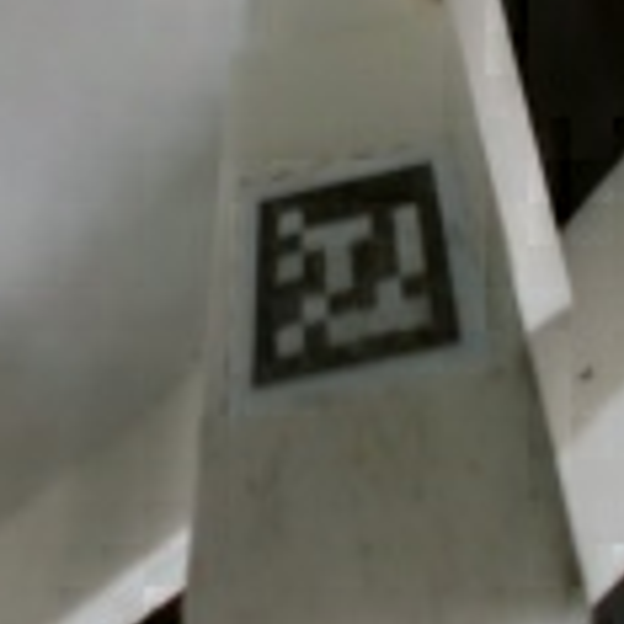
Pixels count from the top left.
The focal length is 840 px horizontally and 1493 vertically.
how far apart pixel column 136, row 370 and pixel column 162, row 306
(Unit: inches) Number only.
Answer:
0.4
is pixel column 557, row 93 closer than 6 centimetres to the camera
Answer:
no
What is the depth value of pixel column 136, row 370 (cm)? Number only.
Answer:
16.3
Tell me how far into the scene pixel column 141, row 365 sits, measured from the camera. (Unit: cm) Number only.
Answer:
16.2
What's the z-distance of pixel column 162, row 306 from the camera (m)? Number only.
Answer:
0.158
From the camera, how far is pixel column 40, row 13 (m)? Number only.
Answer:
0.141
